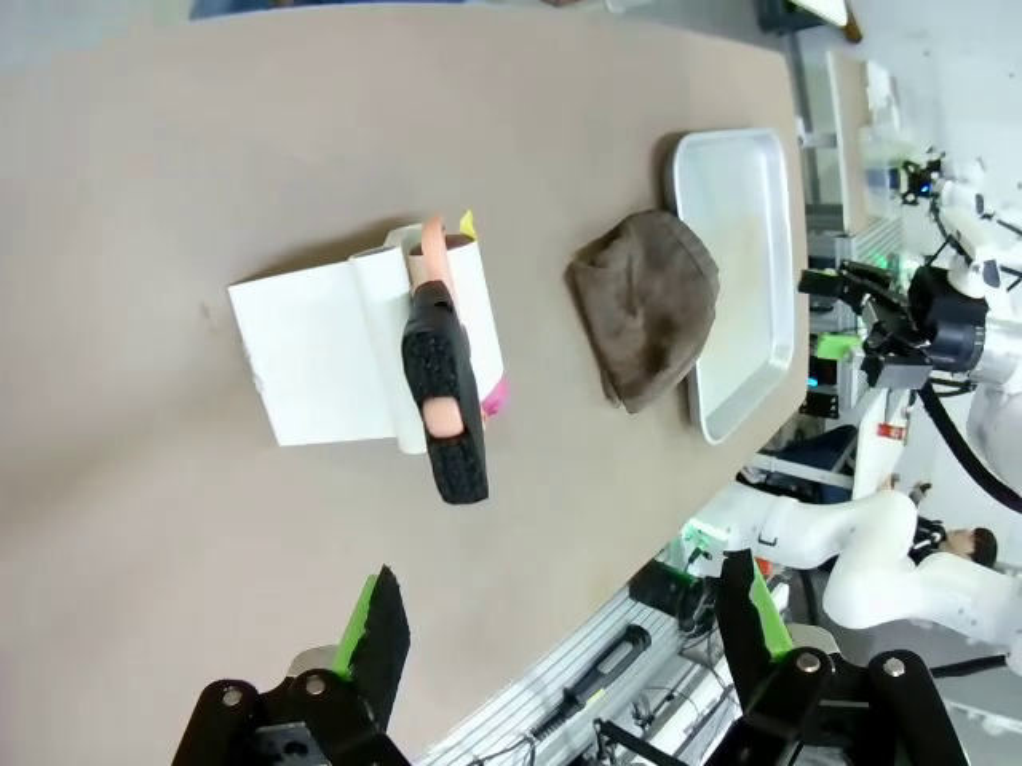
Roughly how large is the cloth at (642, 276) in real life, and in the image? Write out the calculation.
Physical size ≈ 16.4 cm
Edges: (623, 219), (678, 382)
Size in the image = √((678 − 623)² + (382 − 219)²) = 172 px
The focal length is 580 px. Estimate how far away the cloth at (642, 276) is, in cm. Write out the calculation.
Distance = focal length × physical size ÷ size in the image = 580 × 16.4 ÷ 172 = 55.3 cm
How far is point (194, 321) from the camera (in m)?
0.29
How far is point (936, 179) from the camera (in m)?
1.36
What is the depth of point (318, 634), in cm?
37.6
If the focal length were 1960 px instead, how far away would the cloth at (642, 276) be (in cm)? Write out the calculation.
Distance = focal length × physical size ÷ size in the image = 1960 × 16.4 ÷ 172 = 186.9 cm
